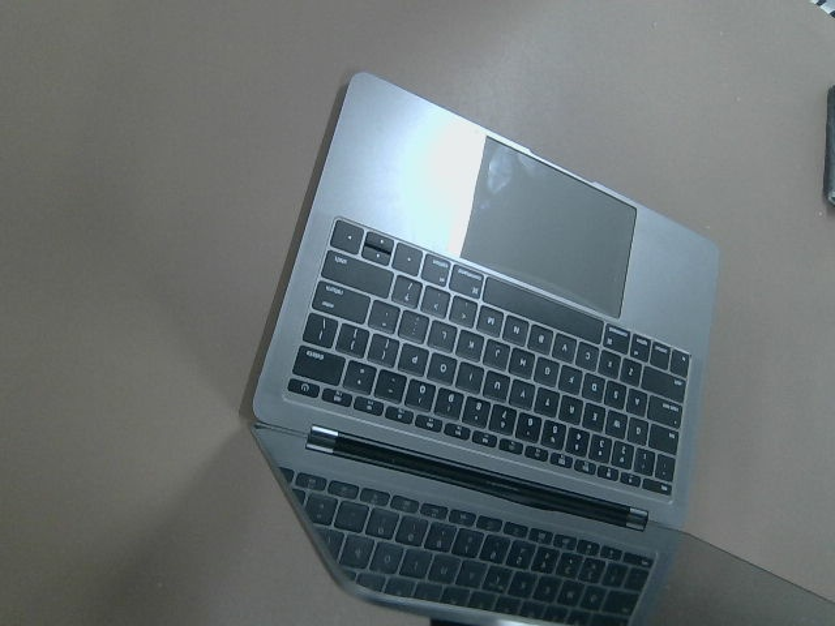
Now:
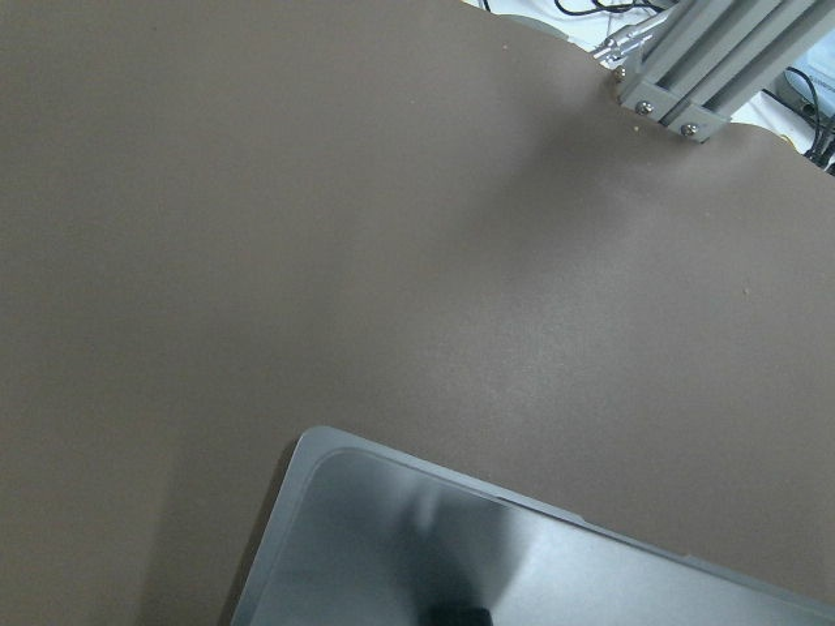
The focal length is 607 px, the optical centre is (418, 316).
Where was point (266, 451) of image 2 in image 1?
[329, 87]
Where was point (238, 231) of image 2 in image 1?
out of view
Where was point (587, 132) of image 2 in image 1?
out of view
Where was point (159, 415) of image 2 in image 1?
[258, 54]
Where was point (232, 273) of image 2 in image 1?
out of view
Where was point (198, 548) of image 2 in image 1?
[293, 140]
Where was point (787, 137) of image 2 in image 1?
out of view
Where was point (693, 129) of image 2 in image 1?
out of view
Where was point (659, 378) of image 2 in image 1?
[587, 76]
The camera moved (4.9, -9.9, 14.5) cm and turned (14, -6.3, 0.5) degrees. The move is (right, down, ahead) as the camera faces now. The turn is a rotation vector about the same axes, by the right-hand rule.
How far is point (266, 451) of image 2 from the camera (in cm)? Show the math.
Same point in image 1: (329, 87)
Lens distortion: small
Corrected for the turn = (329, 87) rotated by (-14, 6.3, -0.5) degrees = (399, 247)
Disparity in y = 247 - 451 = -204 px
Pixels from centre = 247 - 316 = -69 px
Depth = (focal length * move down - pixels from centre * move ahead) / disparity = (607 * (-9.9) - (-69) * 14.5) / (-204) = (-6009.3 - (-1000.5)) / (-204) = -5008.8 / (-204) = 24.6 cm
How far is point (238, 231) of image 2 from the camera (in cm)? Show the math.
Same point in image 1: out of view, so can't triangulate
Depth by eye ≈ 27.4 cm
